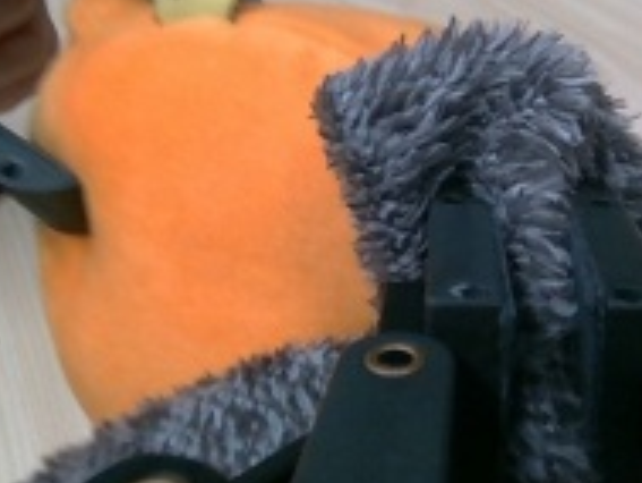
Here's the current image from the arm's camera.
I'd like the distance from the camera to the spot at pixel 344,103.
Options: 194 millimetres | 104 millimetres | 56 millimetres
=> 104 millimetres
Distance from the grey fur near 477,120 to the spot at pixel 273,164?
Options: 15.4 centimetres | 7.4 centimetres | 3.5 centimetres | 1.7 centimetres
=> 3.5 centimetres
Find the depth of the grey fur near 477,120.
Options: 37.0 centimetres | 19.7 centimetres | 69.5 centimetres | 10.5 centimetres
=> 10.5 centimetres
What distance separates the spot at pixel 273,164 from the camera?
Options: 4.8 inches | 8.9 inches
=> 4.8 inches
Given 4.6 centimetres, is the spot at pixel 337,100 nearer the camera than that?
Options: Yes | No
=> No
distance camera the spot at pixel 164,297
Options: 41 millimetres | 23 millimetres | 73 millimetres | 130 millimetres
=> 130 millimetres
